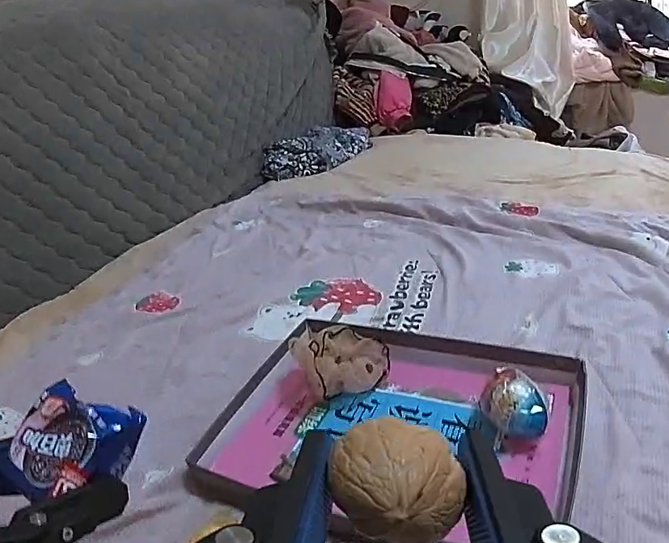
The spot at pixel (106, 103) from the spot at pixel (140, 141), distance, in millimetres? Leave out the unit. 125
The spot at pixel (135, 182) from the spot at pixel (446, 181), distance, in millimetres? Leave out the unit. 712
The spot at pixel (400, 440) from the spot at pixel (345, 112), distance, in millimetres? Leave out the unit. 1811
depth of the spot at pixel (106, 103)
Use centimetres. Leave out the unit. 93.9
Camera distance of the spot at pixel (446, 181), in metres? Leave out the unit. 1.147
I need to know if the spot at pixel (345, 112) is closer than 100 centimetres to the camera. no
